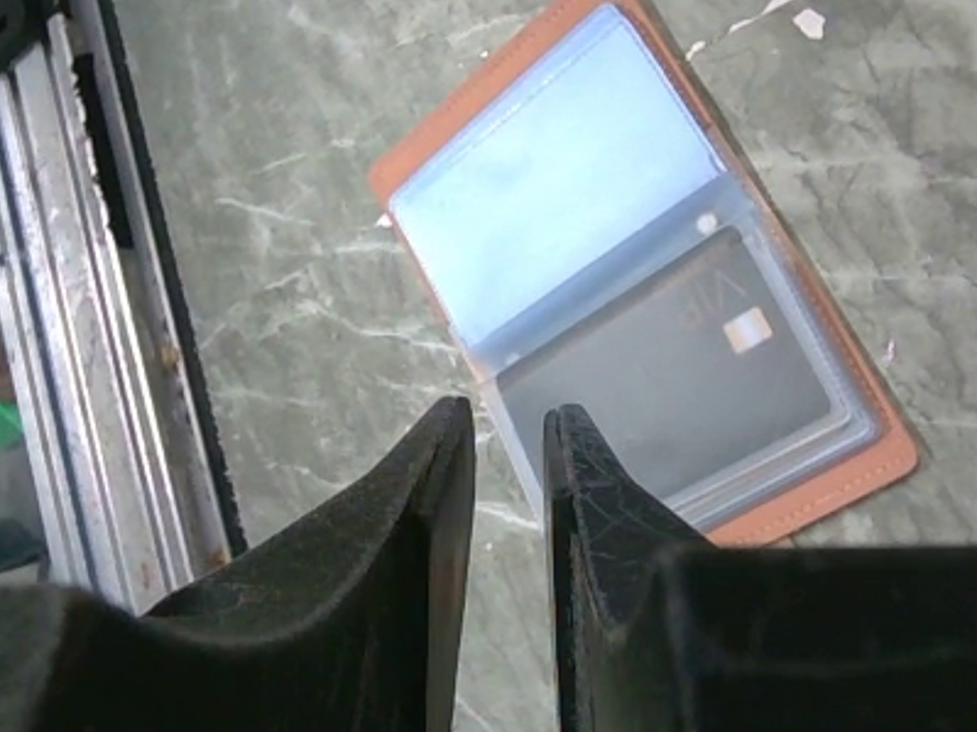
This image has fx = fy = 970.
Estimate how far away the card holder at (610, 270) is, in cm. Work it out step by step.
True span ≈ 9.8 cm
Opposite edges: (481, 381), (769, 209)
Apparent span = √((769 - 481)² + (381 - 209)²) = 335 px
Distance = focal length × true span / apparent span = 970 × 9.8 / 335 = 28.4 cm
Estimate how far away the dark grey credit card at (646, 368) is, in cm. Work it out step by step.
True span ≈ 5.3 cm
Opposite edges: (612, 303), (706, 478)
Apparent span = √((706 - 612)² + (478 - 303)²) = 199 px
Distance = focal length × true span / apparent span = 970 × 5.3 / 199 = 25.8 cm
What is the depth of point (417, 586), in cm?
8.9
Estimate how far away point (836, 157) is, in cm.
24.3
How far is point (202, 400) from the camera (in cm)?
37.4
